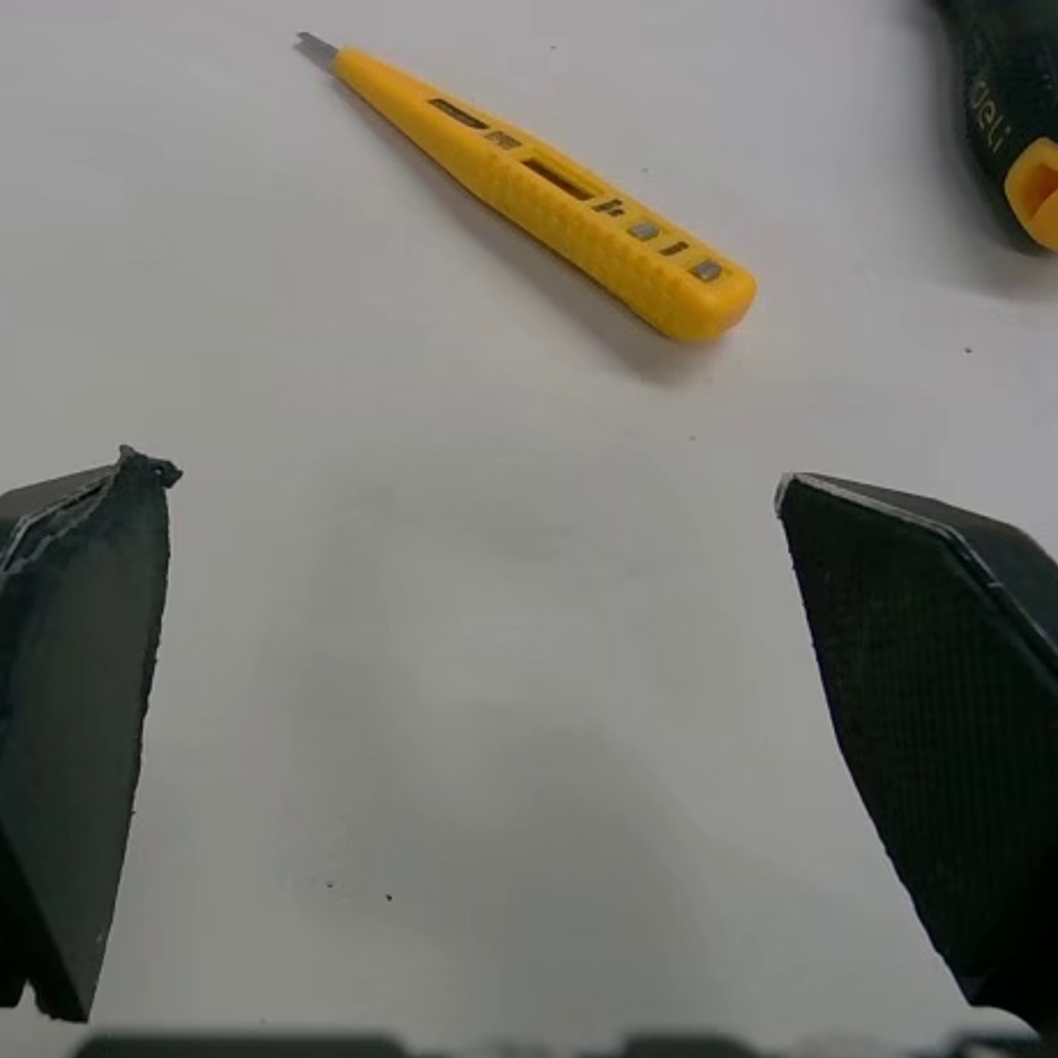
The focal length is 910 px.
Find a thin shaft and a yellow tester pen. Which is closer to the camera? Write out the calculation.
Thin shaft: pixel (310, 44), depth ≈ 23.5 cm
Yellow tester pen: pixel (662, 270), depth ≈ 16.7 cm
Comparison: 16.7 < 23.5
Closer to the camera: yellow tester pen
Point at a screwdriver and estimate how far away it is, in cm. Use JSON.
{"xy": [1056, 91], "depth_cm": 18.1}
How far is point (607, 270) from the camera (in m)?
0.175
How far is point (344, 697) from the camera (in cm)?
13.3
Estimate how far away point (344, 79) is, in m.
0.223
